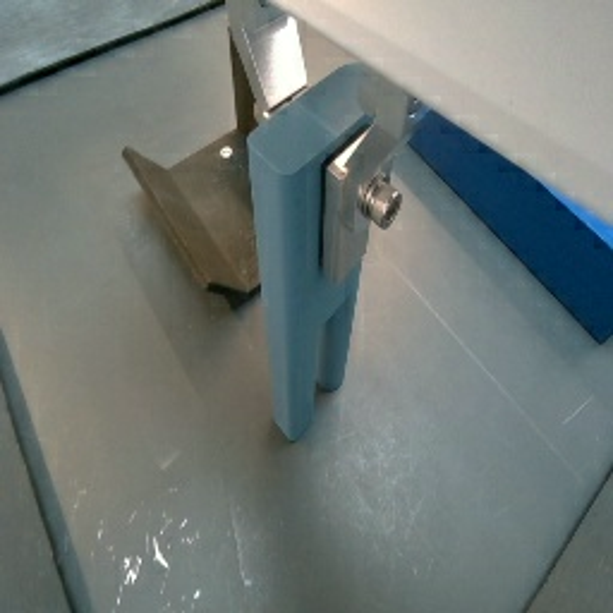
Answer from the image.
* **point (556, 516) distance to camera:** 8.3 inches.
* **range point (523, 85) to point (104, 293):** 10.6 inches.
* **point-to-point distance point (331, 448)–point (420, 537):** 2.4 inches.
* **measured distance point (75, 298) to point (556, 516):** 12.8 inches.
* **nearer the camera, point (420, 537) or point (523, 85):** Point (523, 85).
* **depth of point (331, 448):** 8.8 inches.
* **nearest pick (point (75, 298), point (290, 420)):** Point (290, 420).
